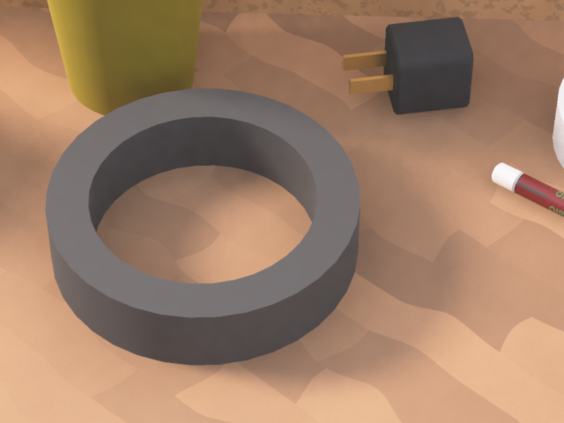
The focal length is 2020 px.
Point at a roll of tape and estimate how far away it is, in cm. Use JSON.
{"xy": [205, 308], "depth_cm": 63.6}
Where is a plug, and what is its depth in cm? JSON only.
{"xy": [419, 66], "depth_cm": 71.0}
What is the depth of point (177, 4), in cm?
69.1
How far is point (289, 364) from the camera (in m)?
0.651
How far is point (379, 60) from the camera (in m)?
0.729
